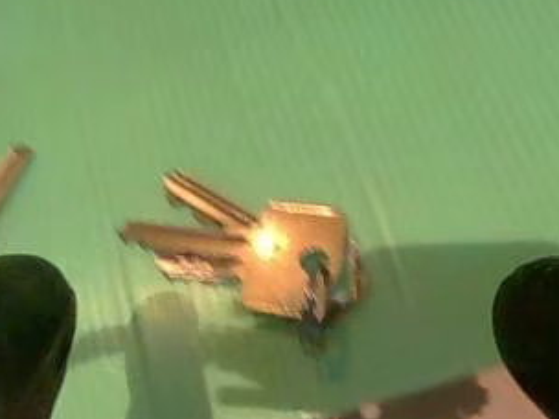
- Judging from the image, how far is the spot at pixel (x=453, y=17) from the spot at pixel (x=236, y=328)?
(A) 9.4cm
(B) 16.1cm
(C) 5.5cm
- A
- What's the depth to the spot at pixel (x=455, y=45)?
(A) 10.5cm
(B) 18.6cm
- B
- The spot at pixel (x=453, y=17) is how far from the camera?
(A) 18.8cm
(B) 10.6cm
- A
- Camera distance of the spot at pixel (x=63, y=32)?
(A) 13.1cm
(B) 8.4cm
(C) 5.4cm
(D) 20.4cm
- D
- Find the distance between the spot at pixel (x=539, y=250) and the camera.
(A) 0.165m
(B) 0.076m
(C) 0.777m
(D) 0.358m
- A
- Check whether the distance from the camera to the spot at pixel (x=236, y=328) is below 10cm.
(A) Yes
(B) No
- B
